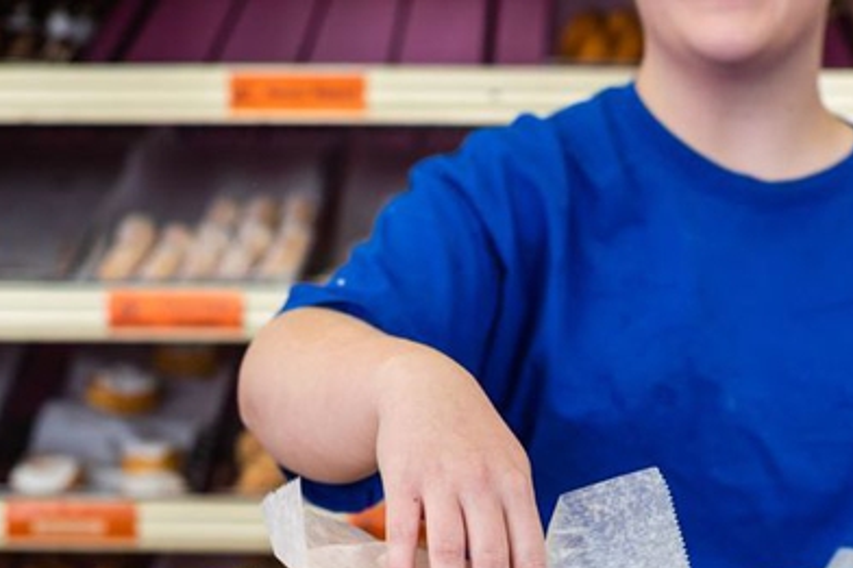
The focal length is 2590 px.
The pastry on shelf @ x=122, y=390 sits 278.9 cm from the camera.
